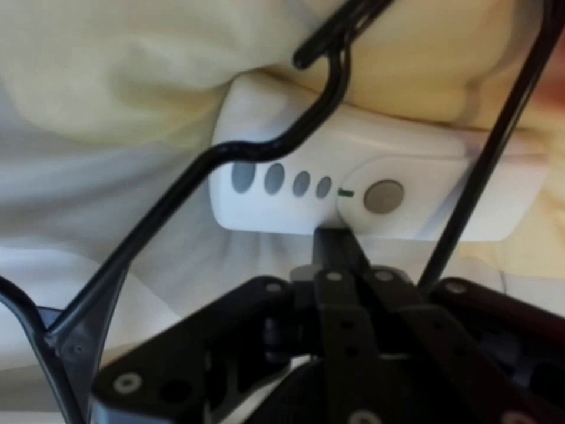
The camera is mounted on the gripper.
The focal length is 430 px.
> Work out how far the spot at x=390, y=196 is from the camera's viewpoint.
Somewhere near 0.161 meters.
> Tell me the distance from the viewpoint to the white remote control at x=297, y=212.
Depth: 0.156 meters.
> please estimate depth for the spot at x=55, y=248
I'd say 0.149 meters.
